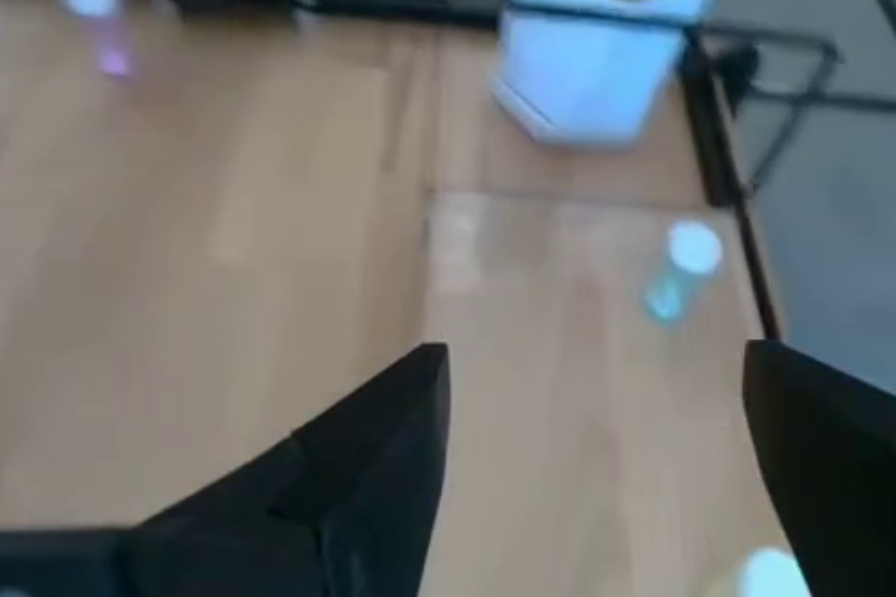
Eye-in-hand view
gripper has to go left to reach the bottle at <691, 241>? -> no
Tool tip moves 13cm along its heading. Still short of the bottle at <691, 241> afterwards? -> yes
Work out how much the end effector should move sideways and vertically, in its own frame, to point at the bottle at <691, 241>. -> 6.5cm right; 6.5cm down
